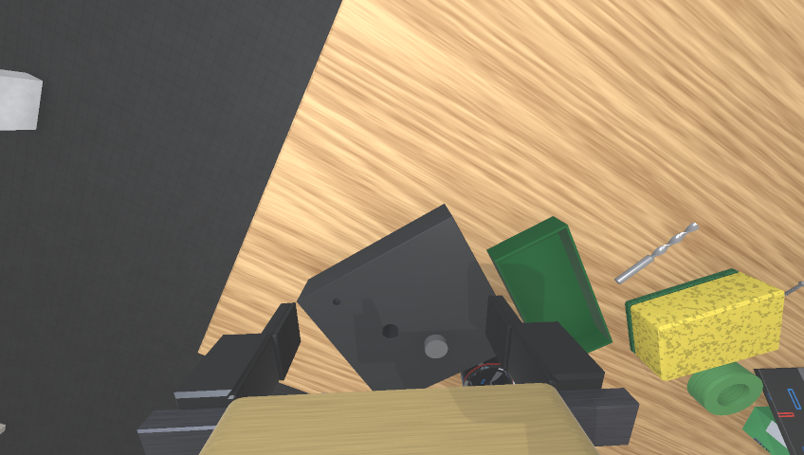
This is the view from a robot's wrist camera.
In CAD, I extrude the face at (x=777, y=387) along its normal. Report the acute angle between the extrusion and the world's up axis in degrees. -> 42 degrees
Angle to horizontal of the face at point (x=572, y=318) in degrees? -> 0 degrees
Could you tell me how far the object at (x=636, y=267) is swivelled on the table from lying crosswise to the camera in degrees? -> 45 degrees
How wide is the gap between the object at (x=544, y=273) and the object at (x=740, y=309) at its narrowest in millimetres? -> 28mm
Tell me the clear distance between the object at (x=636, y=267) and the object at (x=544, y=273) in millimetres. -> 28mm
